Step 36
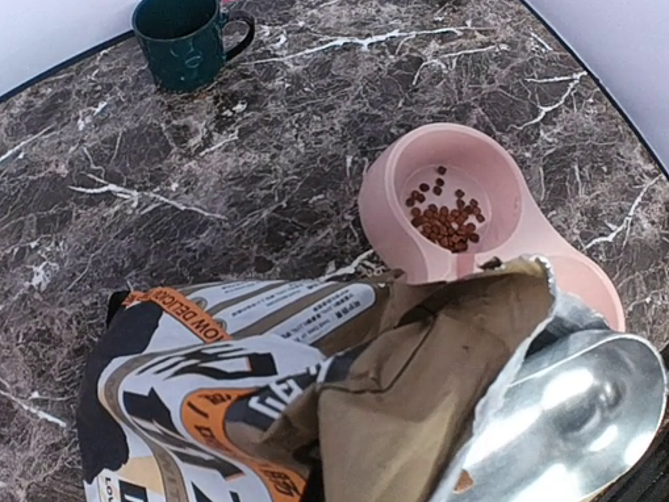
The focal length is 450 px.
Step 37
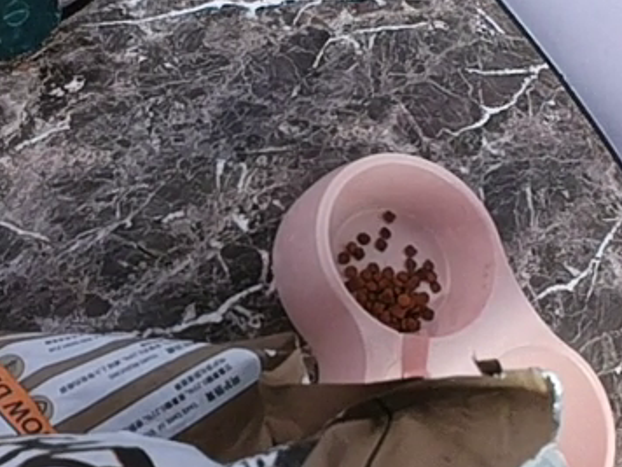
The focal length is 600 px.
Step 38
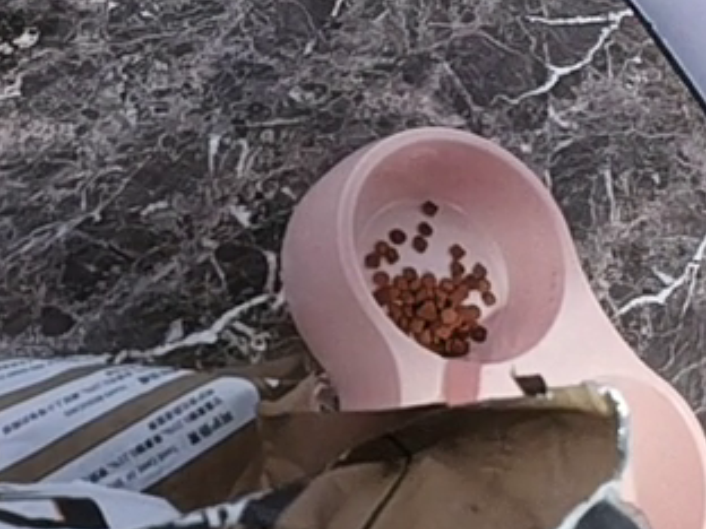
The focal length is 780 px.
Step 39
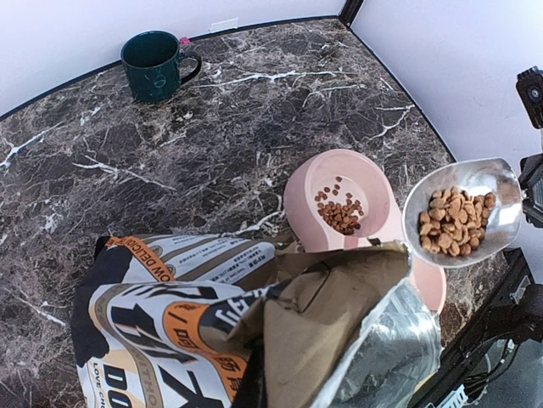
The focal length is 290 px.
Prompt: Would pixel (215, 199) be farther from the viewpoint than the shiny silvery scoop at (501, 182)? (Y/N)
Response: Y.

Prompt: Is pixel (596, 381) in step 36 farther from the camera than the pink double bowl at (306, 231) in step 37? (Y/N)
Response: N.

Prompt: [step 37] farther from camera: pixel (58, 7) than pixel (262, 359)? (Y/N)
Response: Y.

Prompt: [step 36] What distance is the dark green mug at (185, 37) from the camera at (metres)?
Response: 0.367 m.

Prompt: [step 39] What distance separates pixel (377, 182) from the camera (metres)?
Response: 0.404 m.

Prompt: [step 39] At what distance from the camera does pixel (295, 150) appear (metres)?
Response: 0.445 m.

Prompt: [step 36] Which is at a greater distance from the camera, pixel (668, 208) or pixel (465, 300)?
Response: Pixel (668, 208).

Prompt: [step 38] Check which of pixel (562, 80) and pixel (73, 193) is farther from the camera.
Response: Pixel (562, 80).

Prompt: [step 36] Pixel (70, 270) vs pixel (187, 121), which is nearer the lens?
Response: Pixel (70, 270).

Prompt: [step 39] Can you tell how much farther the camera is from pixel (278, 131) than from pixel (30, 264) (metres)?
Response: 0.144 m.

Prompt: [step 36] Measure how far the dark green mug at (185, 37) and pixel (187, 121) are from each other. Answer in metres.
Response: 0.093 m.

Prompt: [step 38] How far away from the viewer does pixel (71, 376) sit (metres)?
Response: 0.214 m.

